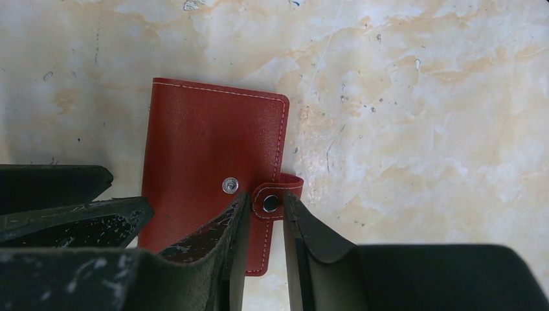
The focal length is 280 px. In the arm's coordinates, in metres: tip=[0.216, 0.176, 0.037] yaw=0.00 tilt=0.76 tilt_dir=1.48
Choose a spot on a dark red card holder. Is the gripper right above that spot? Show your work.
Dark red card holder: pixel (216, 134)
Spot straight below the gripper: (266, 194)
Error right in the image ≈ -0.027 m
Error up in the image ≈ 0.032 m
Image right, in the arm's axes = (cos(yaw), sin(yaw)) = (cos(0.00), sin(0.00)) = (1.000, 0.000)
Image up, in the arm's axes = (-sin(yaw), cos(yaw)) = (0.000, 1.000)
Move = error right · image right + error up · image up = -0.027 · (1.000, 0.000) + 0.032 · (0.000, 1.000) = (-0.027, 0.032) m
New position = tip + move = (0.216, 0.176) + (-0.027, 0.032) = (0.189, 0.208) m
Distance to move = √((-0.027)² + 0.032²) = 0.042 m
Lined up (within 0.02 m)? 0.042 ≥ 0.02, so no
